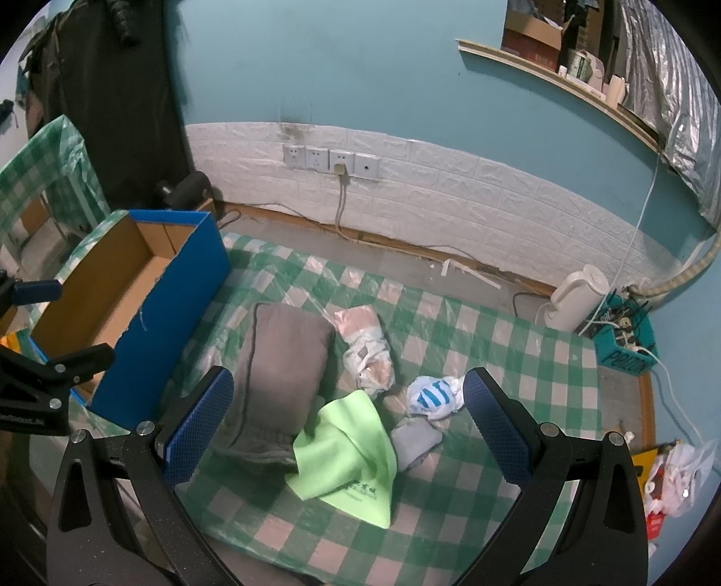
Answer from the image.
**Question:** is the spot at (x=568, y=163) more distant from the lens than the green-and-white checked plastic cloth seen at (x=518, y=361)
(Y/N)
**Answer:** Y.

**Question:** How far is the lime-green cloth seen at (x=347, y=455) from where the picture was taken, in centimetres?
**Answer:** It's about 22.7 cm away.

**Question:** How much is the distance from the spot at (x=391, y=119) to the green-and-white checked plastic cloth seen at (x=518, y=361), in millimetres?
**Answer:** 683 mm

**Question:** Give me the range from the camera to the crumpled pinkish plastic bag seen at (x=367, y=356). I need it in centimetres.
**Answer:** The crumpled pinkish plastic bag seen at (x=367, y=356) sits about 30.7 cm away.

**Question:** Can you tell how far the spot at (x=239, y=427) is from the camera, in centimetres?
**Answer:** About 22.5 cm.

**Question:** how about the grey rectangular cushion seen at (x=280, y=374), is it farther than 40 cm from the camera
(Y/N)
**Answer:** N.

